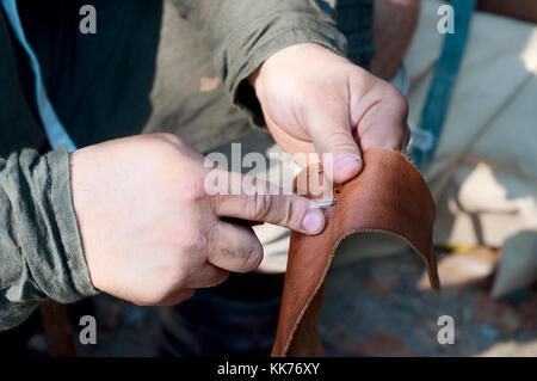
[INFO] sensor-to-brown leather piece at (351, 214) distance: 23 inches
